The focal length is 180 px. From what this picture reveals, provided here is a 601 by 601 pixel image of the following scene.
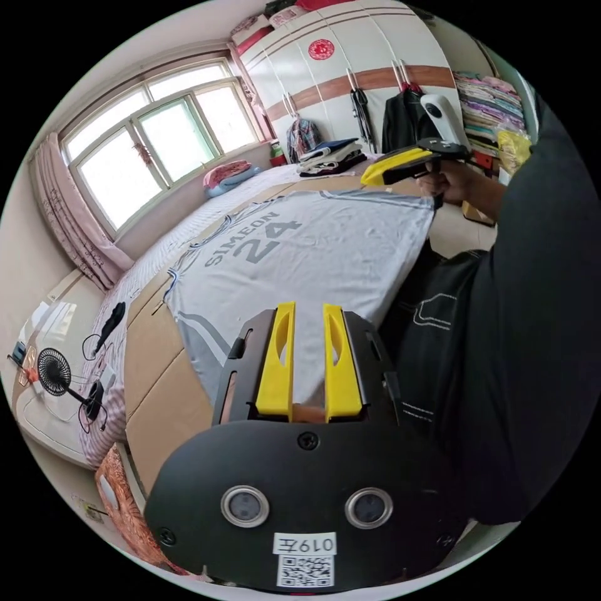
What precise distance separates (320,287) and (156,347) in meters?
0.543

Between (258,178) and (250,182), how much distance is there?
138mm

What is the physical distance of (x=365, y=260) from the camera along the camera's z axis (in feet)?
1.179

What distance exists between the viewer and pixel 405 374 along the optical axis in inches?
9.00

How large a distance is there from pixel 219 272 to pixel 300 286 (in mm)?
331

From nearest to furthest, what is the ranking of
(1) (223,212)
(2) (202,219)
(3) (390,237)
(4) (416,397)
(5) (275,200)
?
(4) (416,397), (3) (390,237), (5) (275,200), (1) (223,212), (2) (202,219)

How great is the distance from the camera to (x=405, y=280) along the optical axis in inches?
13.53

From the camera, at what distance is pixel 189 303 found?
0.499 metres

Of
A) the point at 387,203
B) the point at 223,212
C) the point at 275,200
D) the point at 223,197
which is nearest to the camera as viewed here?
the point at 387,203

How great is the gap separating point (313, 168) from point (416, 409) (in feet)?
4.663

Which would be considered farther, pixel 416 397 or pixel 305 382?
pixel 305 382

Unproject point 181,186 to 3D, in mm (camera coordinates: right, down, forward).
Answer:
(-1954, -1874, 2017)

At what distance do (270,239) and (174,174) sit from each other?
10.772ft

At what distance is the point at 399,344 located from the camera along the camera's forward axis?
0.891 feet

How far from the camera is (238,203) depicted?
131.5 centimetres

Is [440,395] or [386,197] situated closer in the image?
[440,395]

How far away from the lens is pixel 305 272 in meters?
0.399

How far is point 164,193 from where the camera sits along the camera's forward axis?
1.999m

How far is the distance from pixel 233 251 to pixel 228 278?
0.161 meters

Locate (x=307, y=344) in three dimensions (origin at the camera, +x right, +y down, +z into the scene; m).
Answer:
(0.005, 0.066, 0.287)

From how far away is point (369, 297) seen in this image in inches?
11.91

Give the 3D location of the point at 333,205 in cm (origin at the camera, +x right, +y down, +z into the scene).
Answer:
(11.1, -36.2, 58.1)

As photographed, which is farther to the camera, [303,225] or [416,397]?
[303,225]
